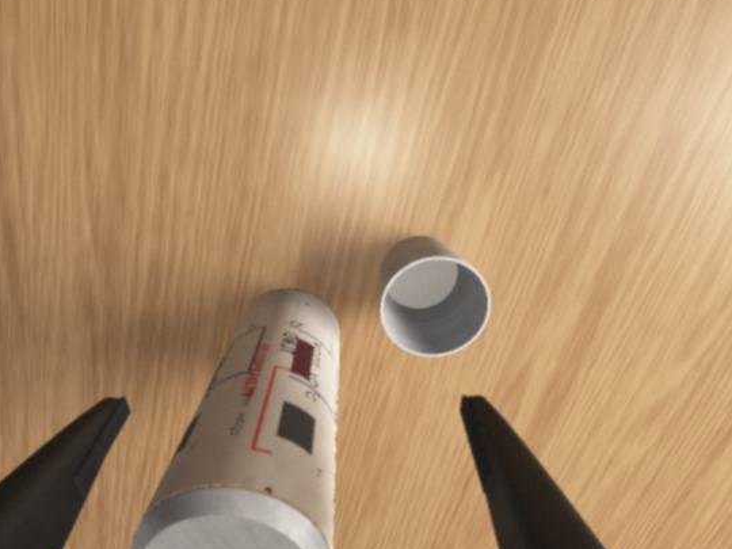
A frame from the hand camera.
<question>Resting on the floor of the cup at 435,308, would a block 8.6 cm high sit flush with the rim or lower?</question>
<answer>Nope.</answer>
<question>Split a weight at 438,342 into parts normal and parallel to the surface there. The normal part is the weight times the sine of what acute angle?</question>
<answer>3 degrees.</answer>
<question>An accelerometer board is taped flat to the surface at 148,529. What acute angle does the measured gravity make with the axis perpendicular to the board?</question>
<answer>45 degrees.</answer>
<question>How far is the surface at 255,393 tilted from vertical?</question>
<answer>0 degrees.</answer>
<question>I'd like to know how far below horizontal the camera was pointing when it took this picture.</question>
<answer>69 degrees.</answer>
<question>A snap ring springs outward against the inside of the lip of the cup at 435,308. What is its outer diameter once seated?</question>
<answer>4.5 cm.</answer>
